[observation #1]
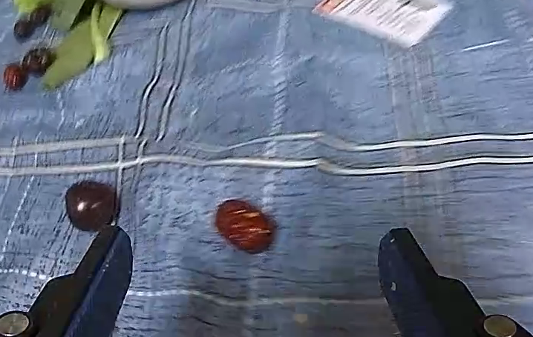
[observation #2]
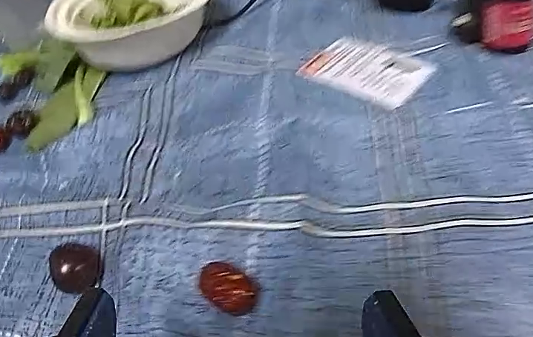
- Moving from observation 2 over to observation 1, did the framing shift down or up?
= down
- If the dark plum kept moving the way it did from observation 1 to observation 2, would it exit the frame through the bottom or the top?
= the bottom
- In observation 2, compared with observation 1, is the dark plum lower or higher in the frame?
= lower
